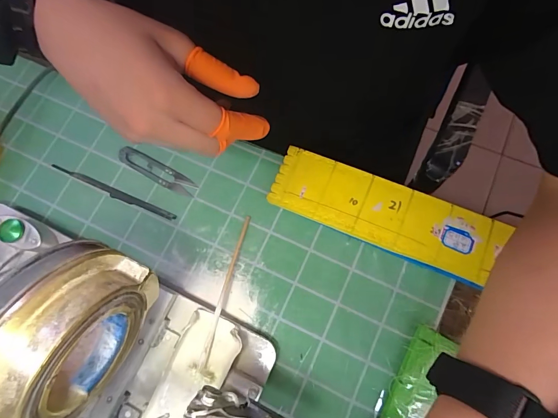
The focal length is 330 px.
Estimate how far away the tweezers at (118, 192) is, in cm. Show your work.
Edges: (50, 165), (174, 219)
Physical size parallel to the image plane ≈ 15.4 cm
Size in pixels = √((174 − 50)² + (219 − 165)²) = 135 px
Distance from the camera = focal length × physical size ÷ size in pixels = 330 × 15.4 ÷ 135 = 37.6 cm
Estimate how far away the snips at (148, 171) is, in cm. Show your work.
Edges: (118, 154), (192, 195)
Physical size parallel to the image plane ≈ 9.8 cm
Size in pixels = √((192 − 118)² + (195 − 154)²) = 85 px
Distance from the camera = focal length × physical size ÷ size in pixels = 330 × 9.8 ÷ 85 = 38.0 cm
